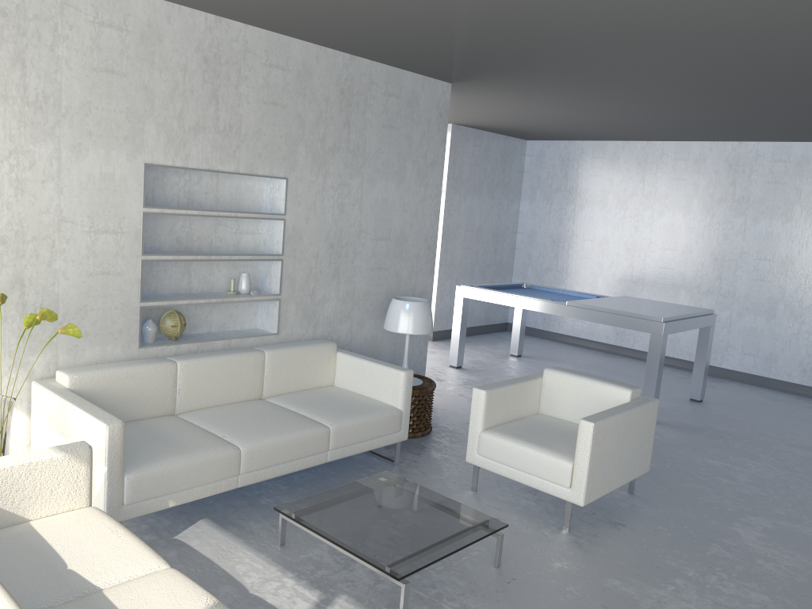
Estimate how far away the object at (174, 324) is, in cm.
404.0
